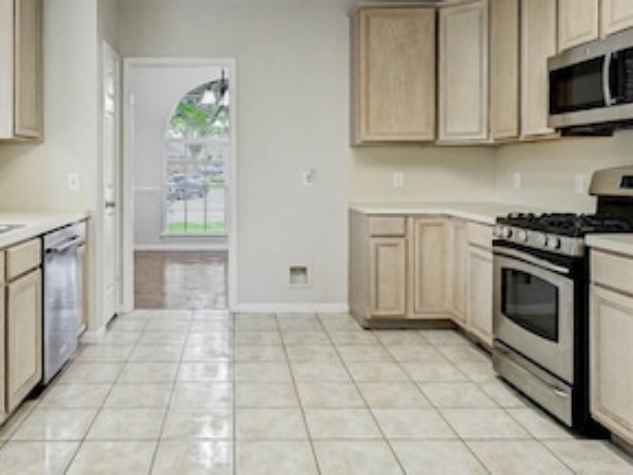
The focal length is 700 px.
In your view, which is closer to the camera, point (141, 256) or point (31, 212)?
point (31, 212)

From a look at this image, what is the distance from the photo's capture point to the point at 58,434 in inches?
120

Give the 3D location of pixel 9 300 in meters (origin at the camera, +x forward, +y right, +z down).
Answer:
(3.05, -1.38, 0.28)

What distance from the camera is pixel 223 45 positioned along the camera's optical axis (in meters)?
5.48

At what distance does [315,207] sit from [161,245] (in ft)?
19.1

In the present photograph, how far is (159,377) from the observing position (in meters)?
3.91

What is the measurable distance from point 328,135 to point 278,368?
2214mm

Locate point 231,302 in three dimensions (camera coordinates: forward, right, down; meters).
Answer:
(5.69, -0.71, 0.52)

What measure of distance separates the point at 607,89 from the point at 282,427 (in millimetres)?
2176

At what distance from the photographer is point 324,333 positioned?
5.06 meters

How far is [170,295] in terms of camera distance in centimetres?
656

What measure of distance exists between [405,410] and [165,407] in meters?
1.17

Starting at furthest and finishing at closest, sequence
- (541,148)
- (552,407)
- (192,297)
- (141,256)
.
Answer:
1. (141,256)
2. (192,297)
3. (541,148)
4. (552,407)

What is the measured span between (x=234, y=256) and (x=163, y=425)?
2582mm

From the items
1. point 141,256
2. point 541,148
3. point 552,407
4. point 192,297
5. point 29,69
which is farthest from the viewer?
point 141,256

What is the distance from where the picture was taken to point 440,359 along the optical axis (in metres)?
4.41

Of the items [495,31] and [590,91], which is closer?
[590,91]

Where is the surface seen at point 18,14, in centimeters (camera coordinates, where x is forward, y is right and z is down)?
(393, -176, -131)

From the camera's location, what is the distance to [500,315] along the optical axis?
3.97 meters

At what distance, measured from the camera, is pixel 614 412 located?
296 cm

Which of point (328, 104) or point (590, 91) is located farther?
point (328, 104)

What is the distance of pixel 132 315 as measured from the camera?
5556 millimetres

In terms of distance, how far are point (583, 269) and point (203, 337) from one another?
2666mm
